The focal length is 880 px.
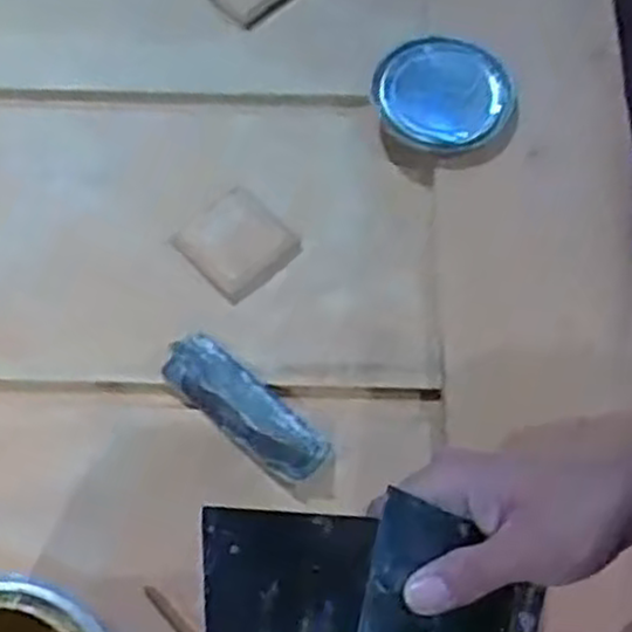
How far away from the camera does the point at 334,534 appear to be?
35.1 cm

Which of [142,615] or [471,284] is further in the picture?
[471,284]

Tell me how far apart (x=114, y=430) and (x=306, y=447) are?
114 mm

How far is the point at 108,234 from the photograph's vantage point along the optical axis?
1.840 feet

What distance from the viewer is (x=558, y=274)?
1.835 feet

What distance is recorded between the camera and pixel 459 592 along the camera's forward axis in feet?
1.196

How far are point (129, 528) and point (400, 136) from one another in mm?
308

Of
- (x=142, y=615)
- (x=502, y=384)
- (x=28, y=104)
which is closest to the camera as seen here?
(x=142, y=615)

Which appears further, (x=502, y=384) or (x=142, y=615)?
(x=502, y=384)

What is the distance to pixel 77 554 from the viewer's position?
0.477m

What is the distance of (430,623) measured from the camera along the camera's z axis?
37.3 centimetres

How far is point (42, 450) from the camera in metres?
0.500

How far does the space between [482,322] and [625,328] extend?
85mm

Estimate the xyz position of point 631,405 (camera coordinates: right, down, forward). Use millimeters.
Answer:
(183, 52, 519)

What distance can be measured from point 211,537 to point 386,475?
0.208 m

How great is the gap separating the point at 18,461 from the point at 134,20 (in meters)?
0.359

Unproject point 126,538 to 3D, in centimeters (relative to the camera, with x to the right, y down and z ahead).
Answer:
(-10.5, 12.4, 48.2)

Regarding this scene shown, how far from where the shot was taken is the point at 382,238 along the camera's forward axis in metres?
0.584

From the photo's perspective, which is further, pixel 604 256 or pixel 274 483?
pixel 604 256

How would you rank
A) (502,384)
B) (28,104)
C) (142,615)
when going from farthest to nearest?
(28,104) → (502,384) → (142,615)

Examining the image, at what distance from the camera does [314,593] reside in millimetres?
346

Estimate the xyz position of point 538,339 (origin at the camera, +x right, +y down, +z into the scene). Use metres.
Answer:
(0.138, 0.015, 0.552)

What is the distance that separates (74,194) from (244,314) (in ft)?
0.444
